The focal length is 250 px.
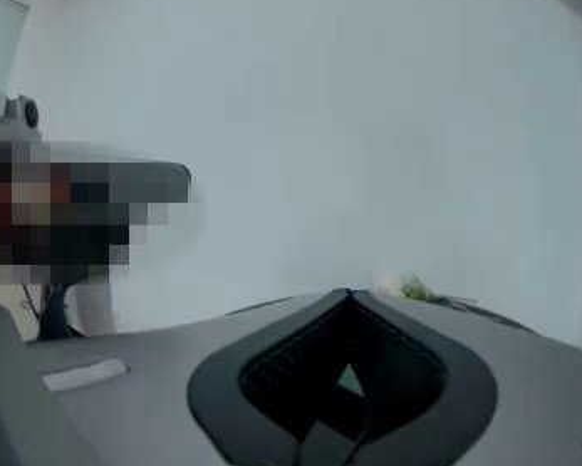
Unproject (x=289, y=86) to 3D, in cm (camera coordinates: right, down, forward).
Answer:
(-2.2, -43.2, 68.3)

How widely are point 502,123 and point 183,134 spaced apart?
1.033m

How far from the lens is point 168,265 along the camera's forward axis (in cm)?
101.3

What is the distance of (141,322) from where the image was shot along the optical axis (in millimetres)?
1176

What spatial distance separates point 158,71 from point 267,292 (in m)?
0.931

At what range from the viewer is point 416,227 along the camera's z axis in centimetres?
64.0

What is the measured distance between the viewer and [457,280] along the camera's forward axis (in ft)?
2.066

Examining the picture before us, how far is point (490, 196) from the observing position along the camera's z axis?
54.3 cm

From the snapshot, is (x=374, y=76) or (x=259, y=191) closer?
(x=374, y=76)

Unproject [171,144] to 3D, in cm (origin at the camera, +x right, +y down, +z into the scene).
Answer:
(-45.0, -30.1, 89.5)

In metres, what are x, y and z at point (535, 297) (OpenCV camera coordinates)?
(0.698, 0.242, 0.547)

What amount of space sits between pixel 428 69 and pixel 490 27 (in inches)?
9.84

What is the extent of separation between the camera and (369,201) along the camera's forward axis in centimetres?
67.3

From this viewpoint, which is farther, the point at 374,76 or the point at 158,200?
the point at 374,76

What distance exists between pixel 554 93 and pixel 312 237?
84.8 centimetres

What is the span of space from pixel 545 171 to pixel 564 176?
0.221 feet

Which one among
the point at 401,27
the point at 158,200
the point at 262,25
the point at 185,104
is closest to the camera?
the point at 158,200

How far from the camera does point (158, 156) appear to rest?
931 millimetres

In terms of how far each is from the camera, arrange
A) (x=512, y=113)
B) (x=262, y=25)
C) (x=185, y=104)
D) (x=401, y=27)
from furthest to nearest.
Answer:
(x=185, y=104) → (x=262, y=25) → (x=401, y=27) → (x=512, y=113)

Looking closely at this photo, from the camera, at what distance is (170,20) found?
31.91 inches

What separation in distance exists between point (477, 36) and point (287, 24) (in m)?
0.593

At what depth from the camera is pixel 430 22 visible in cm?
48.1

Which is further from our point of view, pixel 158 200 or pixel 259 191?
pixel 259 191
